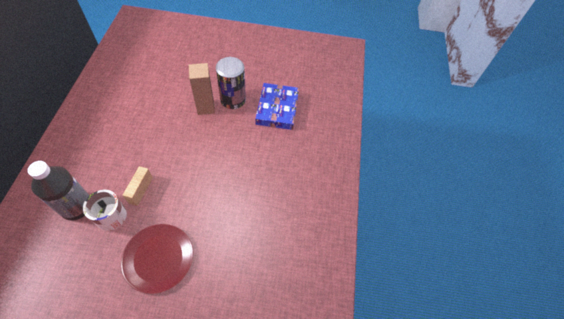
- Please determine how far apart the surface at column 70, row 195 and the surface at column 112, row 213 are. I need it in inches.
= 3.3
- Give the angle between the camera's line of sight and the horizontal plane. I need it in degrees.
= 58
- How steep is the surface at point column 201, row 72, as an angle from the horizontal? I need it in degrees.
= 0
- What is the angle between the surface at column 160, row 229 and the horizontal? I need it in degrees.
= 19
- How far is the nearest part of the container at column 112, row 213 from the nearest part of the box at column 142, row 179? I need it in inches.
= 0.4
